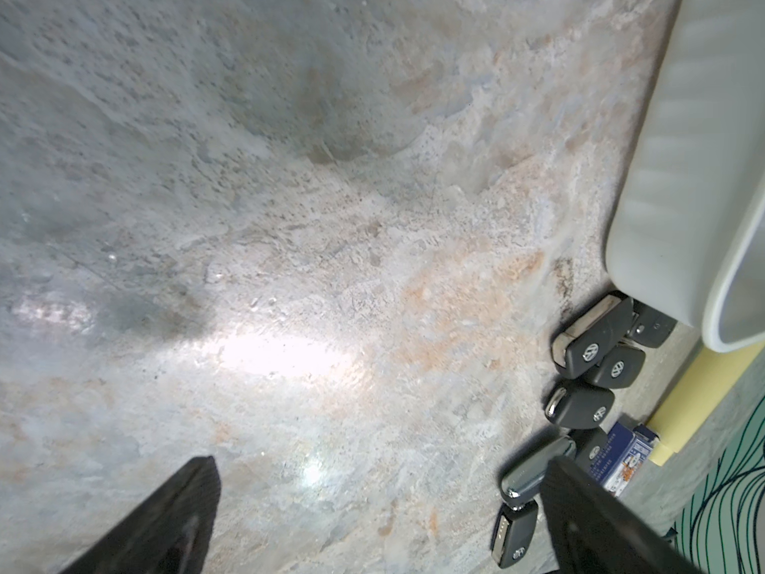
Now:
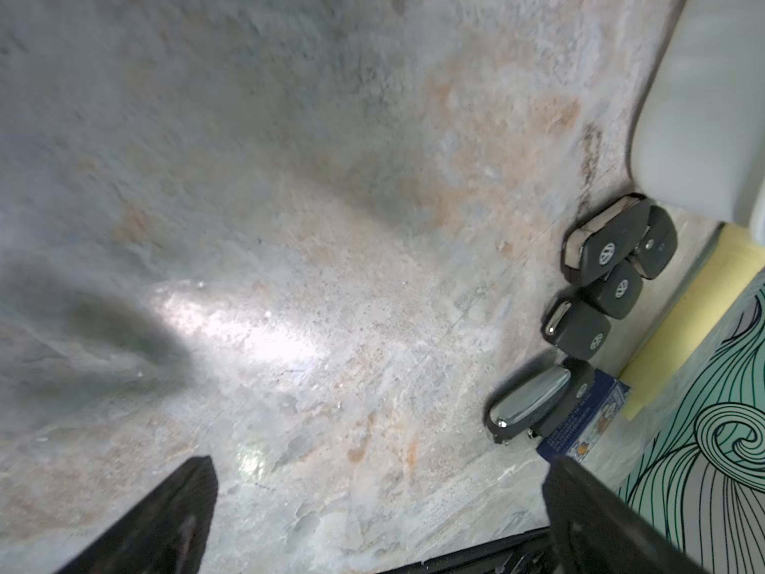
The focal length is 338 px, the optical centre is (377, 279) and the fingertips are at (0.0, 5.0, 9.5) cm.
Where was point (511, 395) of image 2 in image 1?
[519, 468]
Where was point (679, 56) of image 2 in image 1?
[633, 196]
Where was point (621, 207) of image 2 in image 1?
[605, 306]
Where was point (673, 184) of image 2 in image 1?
[643, 290]
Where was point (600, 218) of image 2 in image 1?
[583, 320]
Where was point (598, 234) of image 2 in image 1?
[579, 339]
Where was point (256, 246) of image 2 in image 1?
[295, 421]
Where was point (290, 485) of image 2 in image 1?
[335, 558]
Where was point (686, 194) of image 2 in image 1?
[654, 299]
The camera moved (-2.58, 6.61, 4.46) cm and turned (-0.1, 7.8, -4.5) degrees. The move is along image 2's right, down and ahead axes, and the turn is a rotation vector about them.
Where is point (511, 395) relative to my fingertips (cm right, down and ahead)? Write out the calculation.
Same point in image 1: (519, 468)
Lens distortion: small, but non-square pixels can throw off triangulation
Depth: about 21.7 cm
Right of the camera: about 8.6 cm
Down from the camera: about 7.0 cm
From the fingertips = (right, down, depth) - fingertips = (8.6, 7.0, 21.7) - (0.0, 5.0, 9.5) = (8.6, 2.0, 12.2) cm
Between the fingers? no
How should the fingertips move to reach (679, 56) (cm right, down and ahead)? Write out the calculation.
Same point in image 1: (633, 196)
Lens distortion: small
Without the rotation = (633, 196) rotated by (0.1, -7.8, 4.5) degrees = (572, 219)
Shift in y = 219 - 56 = 163 px
Pixels from centre = 219 - 279 = -60 px
Depth = (focal length * move down - pixels from centre * move ahead) / shift = (338 * 6.61 - (-60) * 4.46) / 163 = (2234.18 - (-267.6)) / 163 = 2501.78 / 163 = 15.3 cm
Right of the camera: about 13.7 cm
Down from the camera: about -9.5 cm
From the fingertips = (right, down, depth) - fingertips = (13.7, -9.5, 15.3) - (0.0, 5.0, 9.5) = (13.7, -14.5, 5.8) cm
Between the fingers? no
